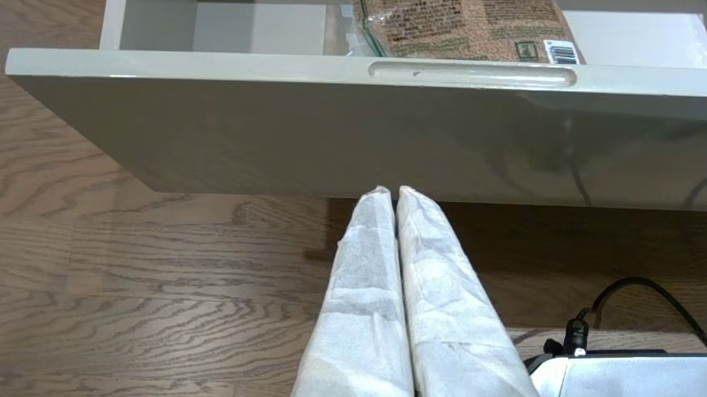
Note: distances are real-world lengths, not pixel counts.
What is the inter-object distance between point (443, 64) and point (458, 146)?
92 mm

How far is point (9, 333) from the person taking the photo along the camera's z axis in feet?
2.88

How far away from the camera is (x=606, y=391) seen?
0.61m

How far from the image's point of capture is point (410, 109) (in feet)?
1.17

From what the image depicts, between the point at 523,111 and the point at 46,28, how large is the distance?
1030mm

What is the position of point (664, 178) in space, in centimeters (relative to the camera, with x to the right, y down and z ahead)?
(26.5, -1.7, 46.2)

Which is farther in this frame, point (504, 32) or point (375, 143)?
point (504, 32)

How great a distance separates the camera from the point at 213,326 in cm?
88.1

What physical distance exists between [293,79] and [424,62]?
0.263ft

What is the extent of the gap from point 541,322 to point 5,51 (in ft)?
3.62

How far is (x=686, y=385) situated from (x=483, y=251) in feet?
1.22

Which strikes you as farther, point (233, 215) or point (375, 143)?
point (233, 215)

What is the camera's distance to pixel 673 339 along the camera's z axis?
87.5 cm

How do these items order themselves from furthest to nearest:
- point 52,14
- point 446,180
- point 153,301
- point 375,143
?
point 52,14
point 153,301
point 446,180
point 375,143

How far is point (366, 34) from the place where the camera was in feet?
1.65

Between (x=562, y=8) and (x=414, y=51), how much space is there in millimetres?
209

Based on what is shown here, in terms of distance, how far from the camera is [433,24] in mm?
500

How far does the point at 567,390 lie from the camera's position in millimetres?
611

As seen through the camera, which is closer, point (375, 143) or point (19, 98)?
point (375, 143)

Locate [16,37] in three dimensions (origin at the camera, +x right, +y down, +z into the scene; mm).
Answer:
(-650, -309, 1047)

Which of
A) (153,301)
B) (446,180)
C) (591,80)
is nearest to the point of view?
(591,80)

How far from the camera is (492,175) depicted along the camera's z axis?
1.520 ft

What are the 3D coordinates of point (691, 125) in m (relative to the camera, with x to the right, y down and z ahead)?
(0.227, -0.048, 0.366)
